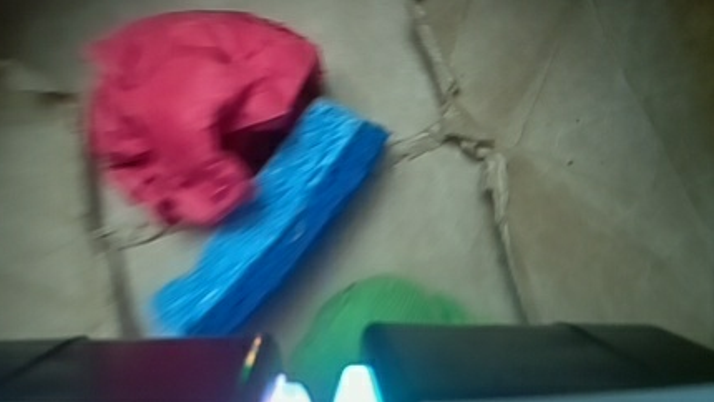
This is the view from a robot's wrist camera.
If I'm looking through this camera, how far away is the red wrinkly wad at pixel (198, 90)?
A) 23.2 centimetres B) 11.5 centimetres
B

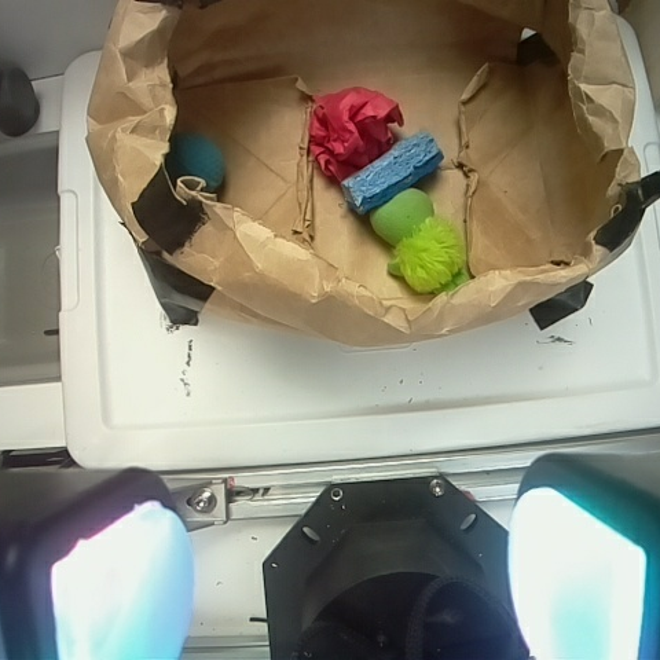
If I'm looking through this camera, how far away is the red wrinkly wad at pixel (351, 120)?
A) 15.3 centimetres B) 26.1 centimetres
B

